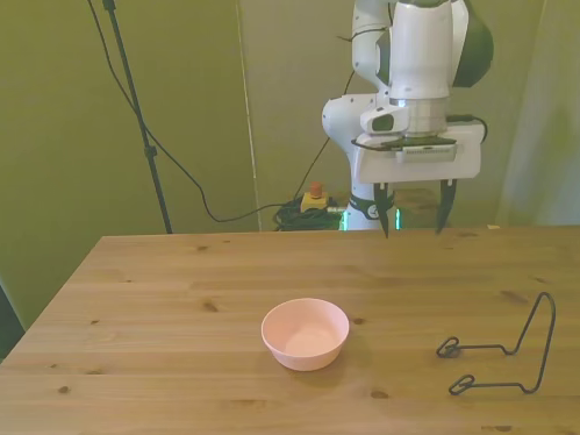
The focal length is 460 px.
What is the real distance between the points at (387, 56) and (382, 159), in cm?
14.9
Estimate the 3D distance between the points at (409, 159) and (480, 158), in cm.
10.8
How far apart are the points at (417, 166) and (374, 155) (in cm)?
6.9
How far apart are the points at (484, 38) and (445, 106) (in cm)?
13.4
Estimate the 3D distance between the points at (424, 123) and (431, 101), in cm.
3.0
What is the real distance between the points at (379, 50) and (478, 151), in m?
0.212
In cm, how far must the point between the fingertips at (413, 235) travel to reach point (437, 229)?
4.1
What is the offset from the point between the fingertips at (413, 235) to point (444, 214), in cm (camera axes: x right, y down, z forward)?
4.5, -3.2, -2.7
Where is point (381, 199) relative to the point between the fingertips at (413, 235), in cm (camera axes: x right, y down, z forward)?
-5.9, -5.5, -3.8
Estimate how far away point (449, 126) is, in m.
0.698
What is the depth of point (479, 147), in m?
0.697
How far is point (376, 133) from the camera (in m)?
0.674
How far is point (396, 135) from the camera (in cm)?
68.1
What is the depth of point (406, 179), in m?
0.718
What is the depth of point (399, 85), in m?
0.656
